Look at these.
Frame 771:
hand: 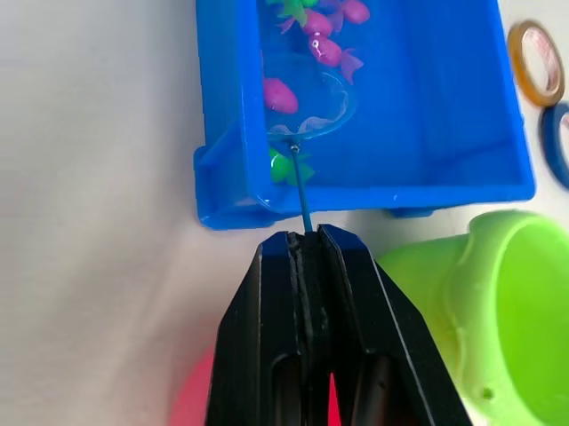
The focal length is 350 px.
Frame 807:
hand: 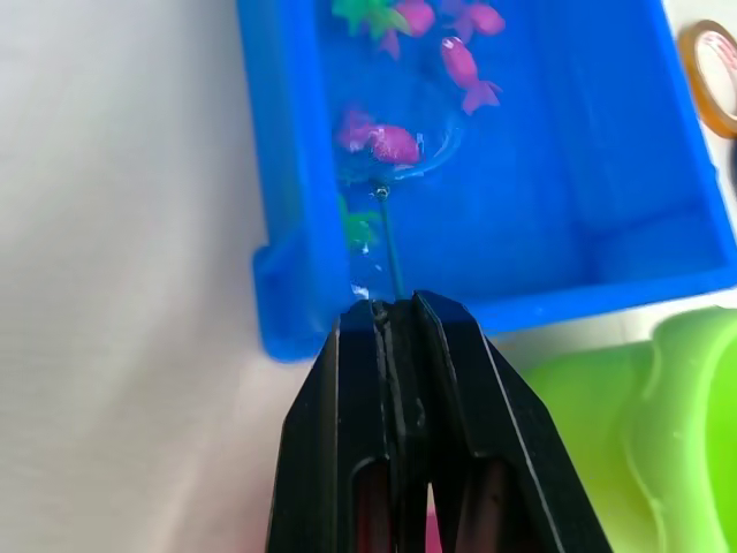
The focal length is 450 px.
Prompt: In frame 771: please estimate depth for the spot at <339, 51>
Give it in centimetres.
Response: About 24.2cm.

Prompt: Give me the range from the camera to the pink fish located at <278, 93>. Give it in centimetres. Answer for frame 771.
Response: About 21.7cm.

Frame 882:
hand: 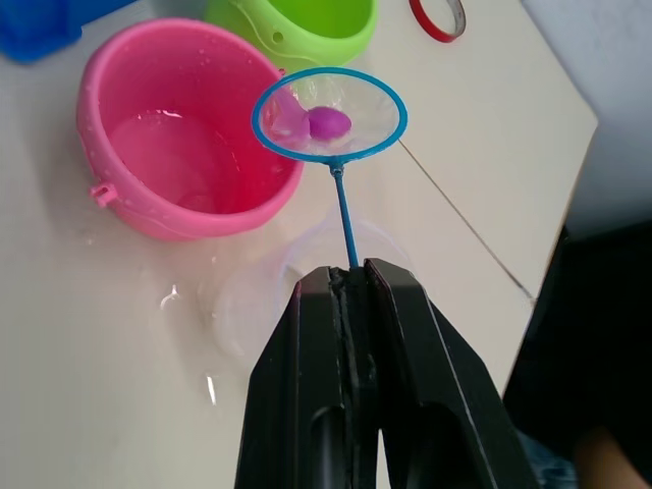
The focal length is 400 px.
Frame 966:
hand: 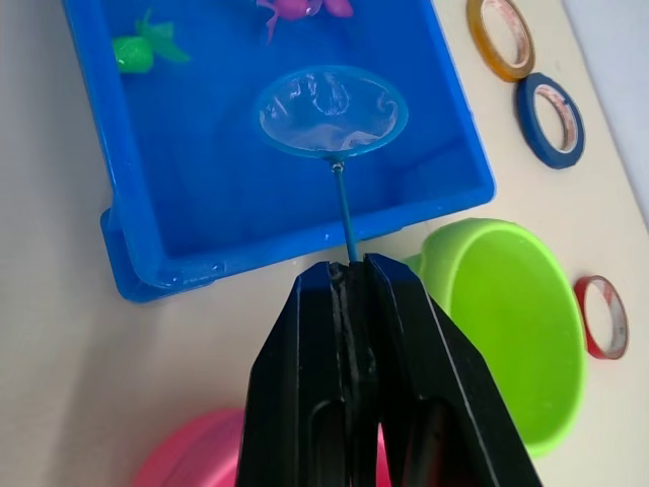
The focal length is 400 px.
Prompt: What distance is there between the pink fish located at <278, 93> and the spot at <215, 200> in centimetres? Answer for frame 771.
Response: The distance is about 7.9cm.

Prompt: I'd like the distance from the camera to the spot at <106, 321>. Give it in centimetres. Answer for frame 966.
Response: Estimated at 19.7cm.

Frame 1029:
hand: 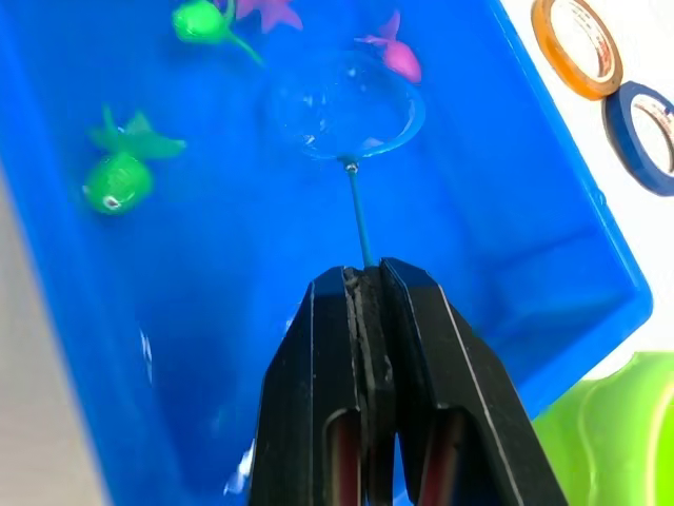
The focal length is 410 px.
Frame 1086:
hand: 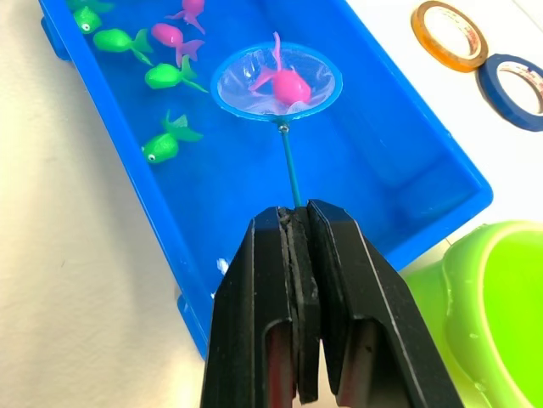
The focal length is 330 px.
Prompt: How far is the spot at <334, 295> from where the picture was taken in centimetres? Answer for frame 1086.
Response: About 6.1cm.

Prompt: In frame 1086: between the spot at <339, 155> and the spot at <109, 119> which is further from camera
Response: Probably the spot at <339, 155>.

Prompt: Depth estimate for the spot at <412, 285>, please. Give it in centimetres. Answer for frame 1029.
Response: It's roughly 7.5cm from the lens.

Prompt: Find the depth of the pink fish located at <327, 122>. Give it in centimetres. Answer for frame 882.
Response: The depth is 19.4cm.

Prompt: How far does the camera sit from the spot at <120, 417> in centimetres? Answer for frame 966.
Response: Looks like 19.2cm.

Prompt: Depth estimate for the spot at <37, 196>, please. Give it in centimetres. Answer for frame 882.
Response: Estimated at 23.5cm.

